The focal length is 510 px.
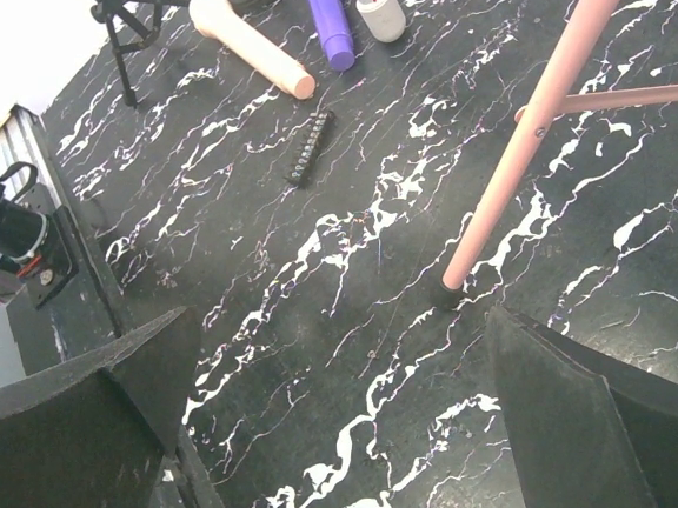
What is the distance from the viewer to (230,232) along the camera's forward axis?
0.492 meters

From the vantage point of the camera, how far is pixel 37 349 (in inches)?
22.41

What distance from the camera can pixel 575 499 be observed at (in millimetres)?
91

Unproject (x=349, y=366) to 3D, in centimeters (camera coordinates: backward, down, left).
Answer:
(-37.9, 8.3, -0.8)

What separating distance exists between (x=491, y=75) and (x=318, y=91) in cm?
17.3

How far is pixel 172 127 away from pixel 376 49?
0.264 metres

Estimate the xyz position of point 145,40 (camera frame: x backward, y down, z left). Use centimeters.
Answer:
(-67.4, -28.2, 25.6)

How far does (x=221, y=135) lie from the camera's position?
1.816 ft

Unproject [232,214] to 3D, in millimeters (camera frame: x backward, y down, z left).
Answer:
(-499, -38, 103)

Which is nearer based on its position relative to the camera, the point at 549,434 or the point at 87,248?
the point at 549,434

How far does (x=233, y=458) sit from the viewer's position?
0.398m

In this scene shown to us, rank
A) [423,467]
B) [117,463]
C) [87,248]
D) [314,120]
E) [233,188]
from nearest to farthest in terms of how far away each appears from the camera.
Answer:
[117,463]
[423,467]
[314,120]
[233,188]
[87,248]

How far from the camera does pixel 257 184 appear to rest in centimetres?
49.9

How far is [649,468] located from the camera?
0.069 m

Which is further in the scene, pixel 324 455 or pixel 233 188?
pixel 233 188

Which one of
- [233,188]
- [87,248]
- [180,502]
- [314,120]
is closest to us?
[180,502]

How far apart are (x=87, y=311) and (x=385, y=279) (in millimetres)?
351

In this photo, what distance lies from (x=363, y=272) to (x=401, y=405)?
107 mm

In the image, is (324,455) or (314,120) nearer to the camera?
(324,455)

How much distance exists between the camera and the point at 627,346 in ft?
0.968

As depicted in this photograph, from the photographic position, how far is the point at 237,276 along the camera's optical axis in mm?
466

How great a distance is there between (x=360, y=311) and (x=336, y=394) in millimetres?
64

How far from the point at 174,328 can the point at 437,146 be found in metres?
0.328
